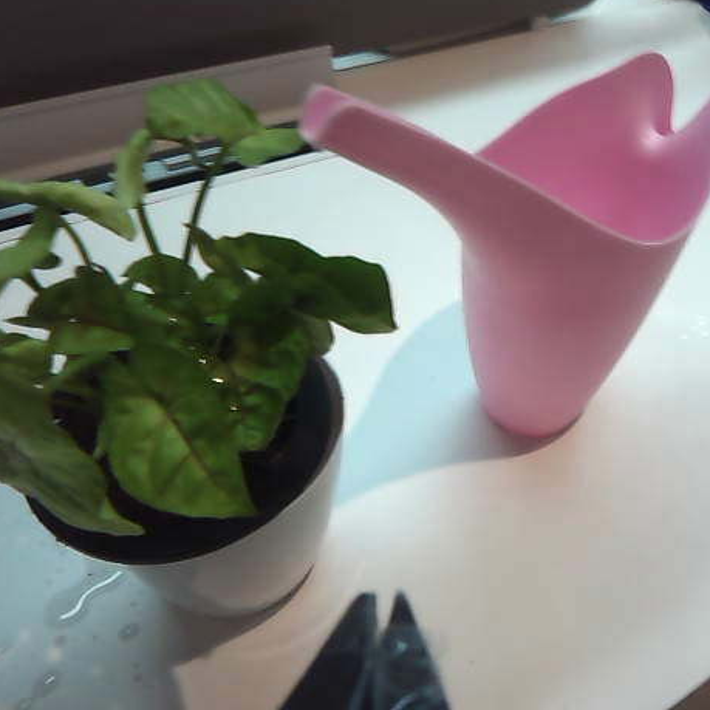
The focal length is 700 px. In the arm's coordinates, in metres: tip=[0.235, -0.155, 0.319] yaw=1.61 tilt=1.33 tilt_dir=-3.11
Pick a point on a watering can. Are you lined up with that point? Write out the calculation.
Watering can: at (579, 263)
Where the gripper would land, going straight down: below the picture
Gap right in the picture: about 0.067 m
Gap up in the picture: about 0.213 m
Picture right, in the arm's axes = (cos(yaw), sin(yaw)) = (cos(1.61), sin(1.61)) = (-0.039, 0.999)
Picture up, in the arm's axes = (-sin(yaw), cos(yaw)) = (-0.999, -0.039)
Move = gap right * picture right + gap up * picture up = 0.067 * (-0.039, 0.999) + 0.213 * (-0.999, -0.039) = (-0.215, 0.059) m
Target = tip + move = (0.235, -0.155) + (-0.215, 0.059) = (0.020, -0.096) m
Distance to move = sqrt((-0.215)^2 + 0.059^2) = 0.223 m
Lined up (within 0.02 m)? 0.223 >= 0.02, so no
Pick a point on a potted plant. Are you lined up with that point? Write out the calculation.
Potted plant: at (178, 433)
Where the gripper would land, going straight down: below the picture
Gap right in the picture: about -0.075 m
Gap up in the picture: about 0.098 m
Picture right, in the arm's axes = (cos(yaw), sin(yaw)) = (cos(1.61), sin(1.61)) = (-0.039, 0.999)
Picture up, in the arm's axes = (-sin(yaw), cos(yaw)) = (-0.999, -0.039)
Move = gap right * picture right + gap up * picture up = -0.075 * (-0.039, 0.999) + 0.098 * (-0.999, -0.039) = (-0.095, -0.079) m
Target = tip + move = (0.235, -0.155) + (-0.095, -0.079) = (0.140, -0.234) m
Distance to move = sqrt((-0.095)^2 + (-0.079)^2) = 0.124 m
Lined up (within 0.02 m)? 0.124 >= 0.02, so no
